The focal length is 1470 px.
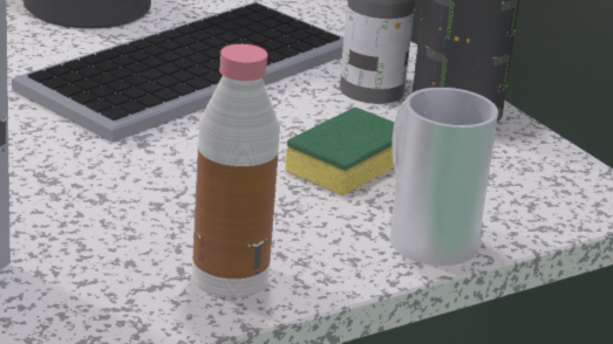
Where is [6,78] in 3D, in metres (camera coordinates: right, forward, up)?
(-0.194, 0.953, 0.060)

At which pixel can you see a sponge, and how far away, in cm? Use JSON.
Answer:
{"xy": [342, 151], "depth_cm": 114.7}

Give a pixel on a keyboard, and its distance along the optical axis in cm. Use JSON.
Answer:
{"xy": [172, 69], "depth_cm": 129.1}

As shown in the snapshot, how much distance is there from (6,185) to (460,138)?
0.310 meters

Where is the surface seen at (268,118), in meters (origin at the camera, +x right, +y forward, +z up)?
(-0.024, 0.956, 0.035)

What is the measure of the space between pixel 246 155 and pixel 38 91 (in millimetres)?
349

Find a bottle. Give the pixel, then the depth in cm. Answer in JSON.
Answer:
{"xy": [236, 179], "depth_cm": 95.9}

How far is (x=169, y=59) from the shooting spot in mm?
1311

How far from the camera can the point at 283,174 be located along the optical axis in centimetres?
116.6

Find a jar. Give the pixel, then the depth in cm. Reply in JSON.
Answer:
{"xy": [468, 21], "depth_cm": 120.8}

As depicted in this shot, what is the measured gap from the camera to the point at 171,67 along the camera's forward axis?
1.295 meters

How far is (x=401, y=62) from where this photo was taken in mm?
1291

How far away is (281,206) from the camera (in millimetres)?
1120

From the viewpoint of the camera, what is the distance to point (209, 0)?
4.899 feet

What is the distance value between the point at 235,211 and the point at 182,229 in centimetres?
11.8

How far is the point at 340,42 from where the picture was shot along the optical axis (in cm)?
138.3

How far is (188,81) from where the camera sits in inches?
50.04
